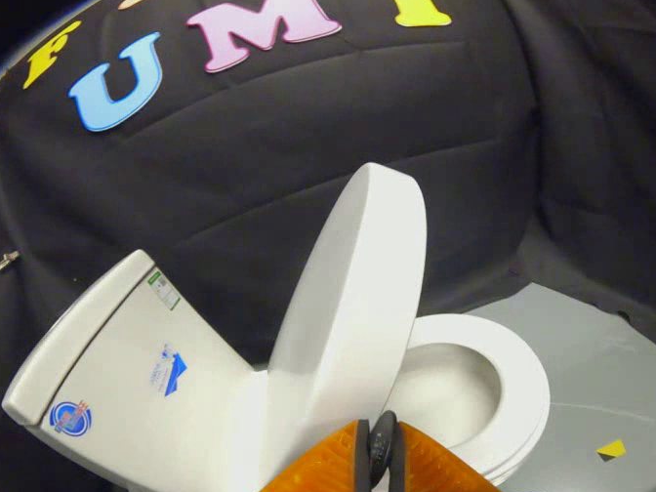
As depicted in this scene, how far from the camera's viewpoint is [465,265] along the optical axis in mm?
924

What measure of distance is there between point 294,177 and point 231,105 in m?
0.270

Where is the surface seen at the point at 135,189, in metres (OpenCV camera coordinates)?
(-0.524, -0.195, 0.746)

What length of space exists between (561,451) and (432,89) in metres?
0.987

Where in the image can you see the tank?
[133, 374]

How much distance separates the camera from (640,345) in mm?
449

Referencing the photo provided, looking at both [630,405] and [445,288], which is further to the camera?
[445,288]

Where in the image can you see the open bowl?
(445, 392)

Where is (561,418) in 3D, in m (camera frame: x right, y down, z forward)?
(0.453, 0.373, 0.412)

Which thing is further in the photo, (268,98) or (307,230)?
(307,230)

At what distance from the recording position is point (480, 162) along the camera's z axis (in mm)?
800

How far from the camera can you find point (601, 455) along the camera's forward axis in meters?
0.298

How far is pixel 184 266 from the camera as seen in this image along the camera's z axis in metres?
0.865

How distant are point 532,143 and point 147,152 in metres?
1.068

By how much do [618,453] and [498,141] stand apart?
937 millimetres

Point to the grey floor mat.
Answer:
(621,383)

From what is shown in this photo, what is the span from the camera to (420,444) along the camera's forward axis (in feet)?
0.335

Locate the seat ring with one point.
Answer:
(514, 374)

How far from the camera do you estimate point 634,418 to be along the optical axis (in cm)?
32.3

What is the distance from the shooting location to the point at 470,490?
6.4 centimetres

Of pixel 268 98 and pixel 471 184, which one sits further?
pixel 471 184

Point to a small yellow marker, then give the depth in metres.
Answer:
(612, 447), 0.298 metres
